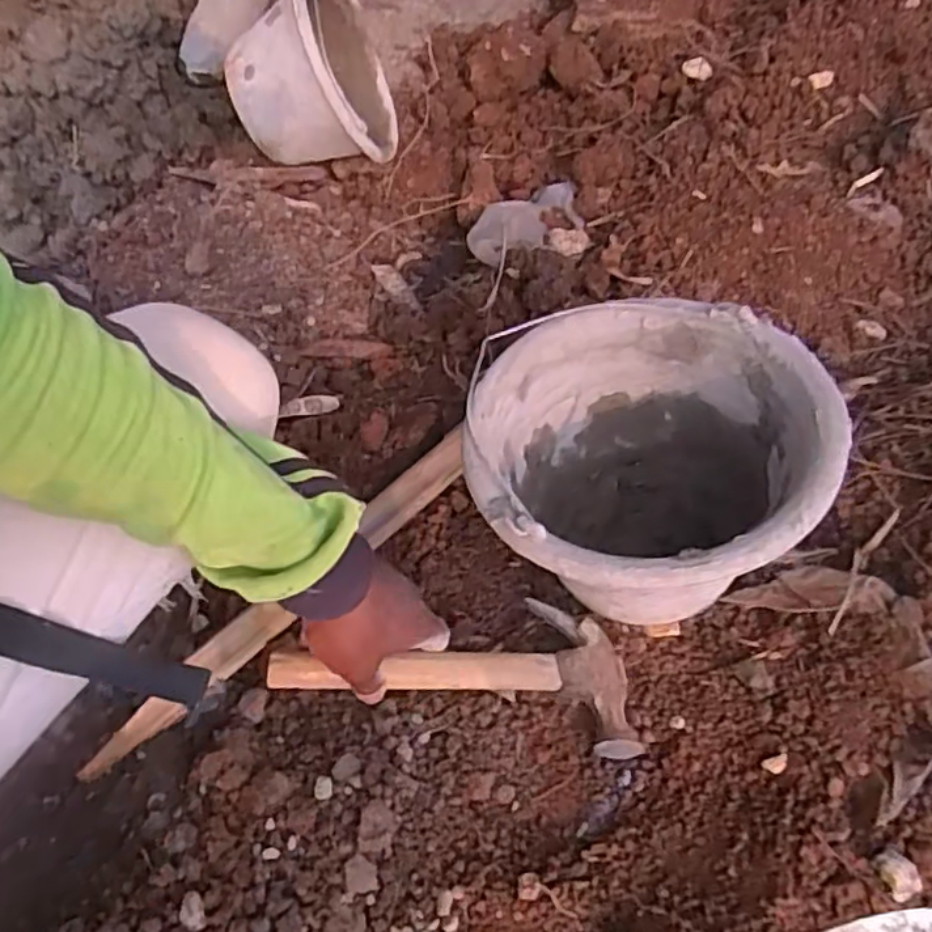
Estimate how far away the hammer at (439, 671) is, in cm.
56.1
